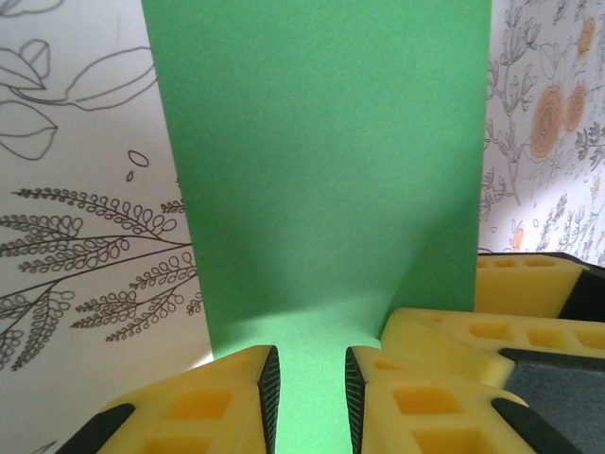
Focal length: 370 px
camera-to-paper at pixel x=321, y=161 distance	3.8in
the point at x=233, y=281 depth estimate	3.8in
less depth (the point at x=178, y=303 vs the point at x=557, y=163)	the point at x=178, y=303
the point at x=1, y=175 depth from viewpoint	2.5in
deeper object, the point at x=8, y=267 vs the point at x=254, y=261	the point at x=254, y=261
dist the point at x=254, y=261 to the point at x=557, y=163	8.6in
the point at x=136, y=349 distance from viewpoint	3.4in
